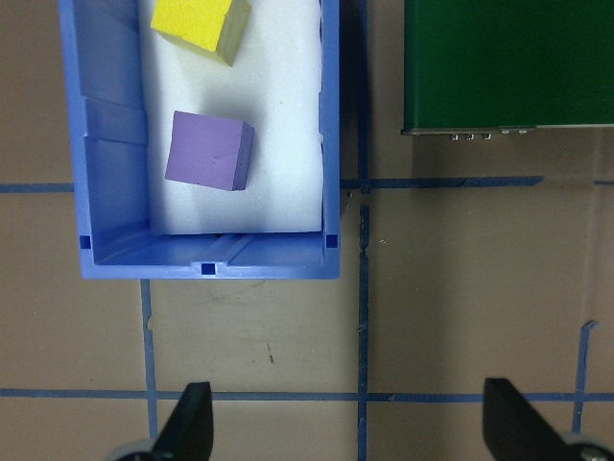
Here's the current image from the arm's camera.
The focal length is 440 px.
the surface at column 90, row 38 z-depth (mm): 342
farther of the surface at column 529, row 347 and the surface at column 130, row 92: surface at column 529, row 347
the surface at column 453, row 133 → the surface at column 529, row 347 length (mm): 261
depth at the surface at column 297, row 201 (mm): 437
